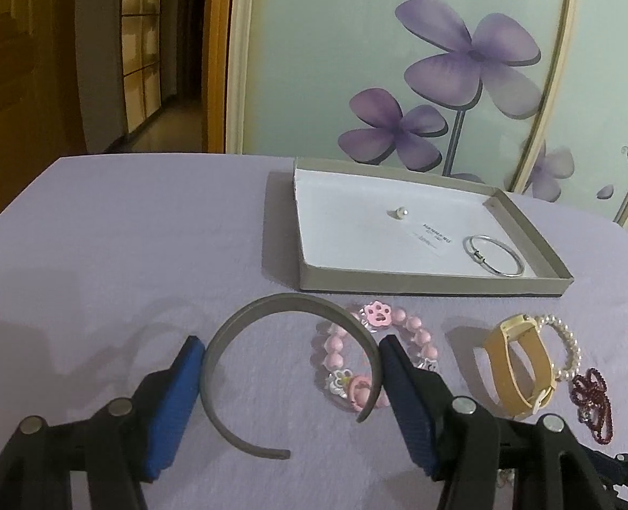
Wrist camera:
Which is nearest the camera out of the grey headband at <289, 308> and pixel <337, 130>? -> grey headband at <289, 308>
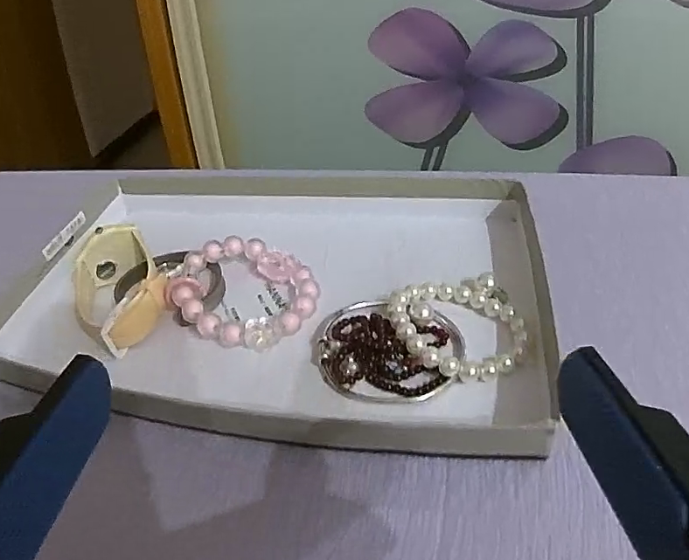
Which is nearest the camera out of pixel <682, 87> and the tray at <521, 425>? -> tray at <521, 425>
